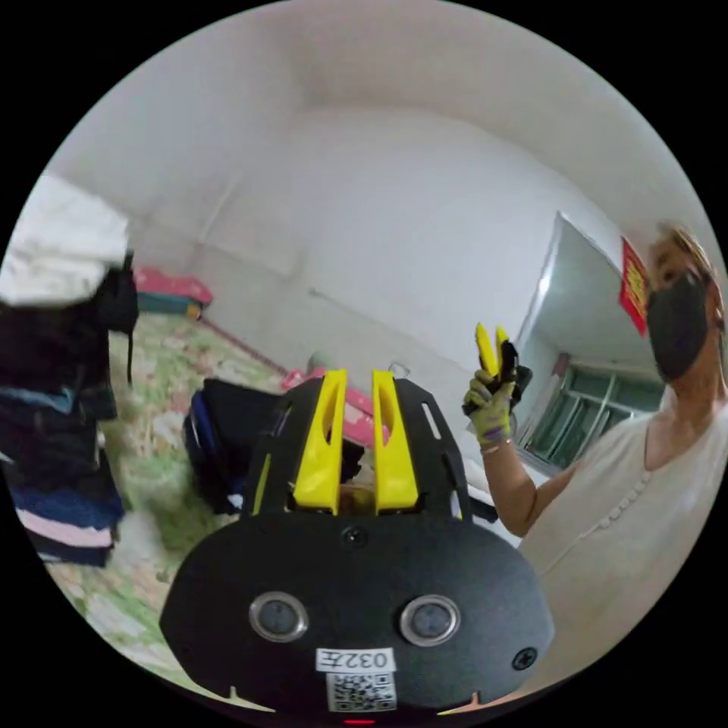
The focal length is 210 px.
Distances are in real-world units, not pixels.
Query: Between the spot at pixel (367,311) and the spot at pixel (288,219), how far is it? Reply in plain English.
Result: Estimated: 71.6 cm.
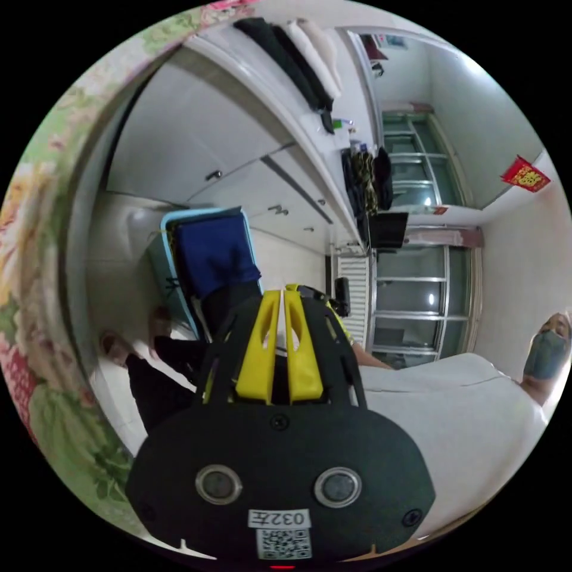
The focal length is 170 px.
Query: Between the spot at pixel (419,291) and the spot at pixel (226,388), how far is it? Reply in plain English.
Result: Estimated: 312.4 cm.
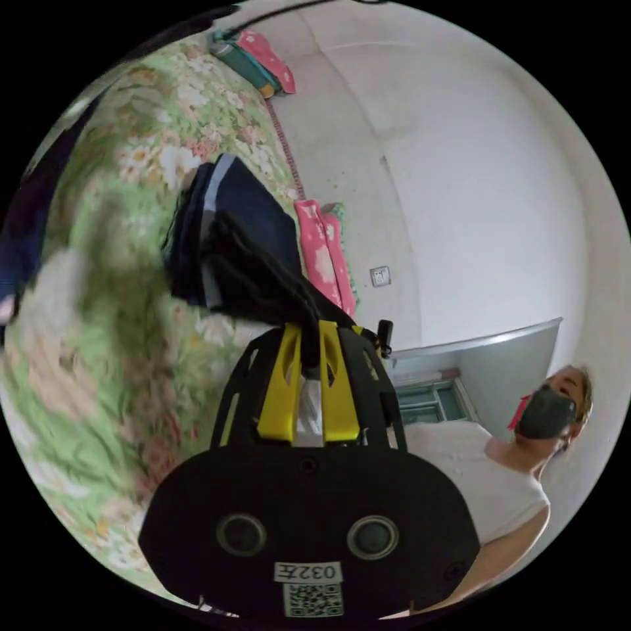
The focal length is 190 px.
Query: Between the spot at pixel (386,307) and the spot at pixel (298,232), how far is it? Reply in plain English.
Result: Estimated: 58.1 cm.
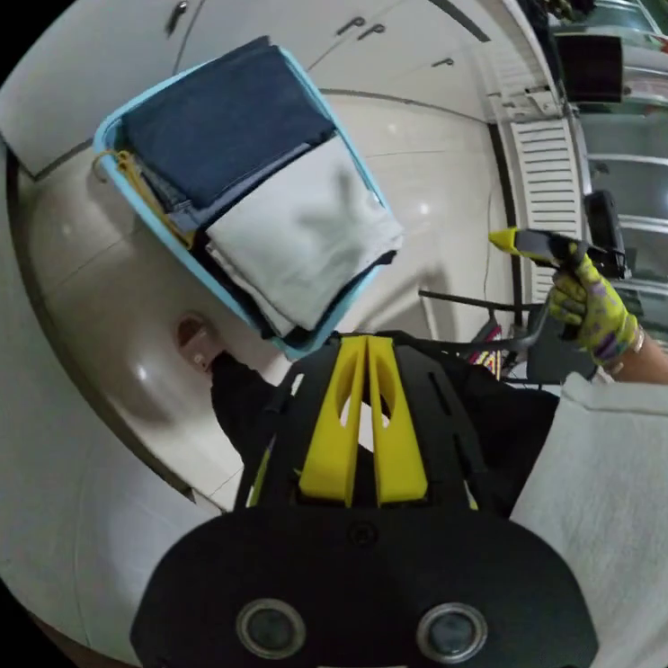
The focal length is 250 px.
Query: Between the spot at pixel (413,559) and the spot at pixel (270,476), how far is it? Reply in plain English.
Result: Estimated: 4.4 cm.
